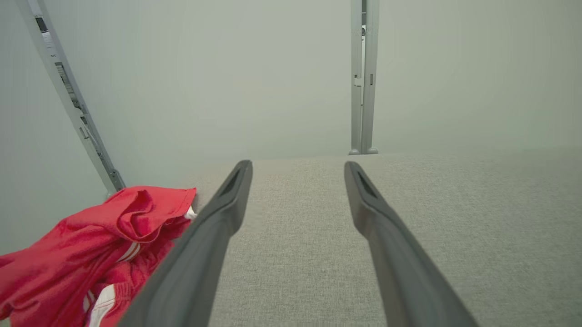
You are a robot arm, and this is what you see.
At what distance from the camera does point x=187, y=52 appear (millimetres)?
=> 718 millimetres.
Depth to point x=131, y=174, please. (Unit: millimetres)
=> 942 millimetres.
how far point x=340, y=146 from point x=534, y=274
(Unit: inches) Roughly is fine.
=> 25 inches.
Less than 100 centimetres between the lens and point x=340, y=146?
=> Yes.
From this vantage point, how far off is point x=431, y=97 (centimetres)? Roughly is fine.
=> 72 centimetres.
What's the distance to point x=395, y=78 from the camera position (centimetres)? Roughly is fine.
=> 71 centimetres.
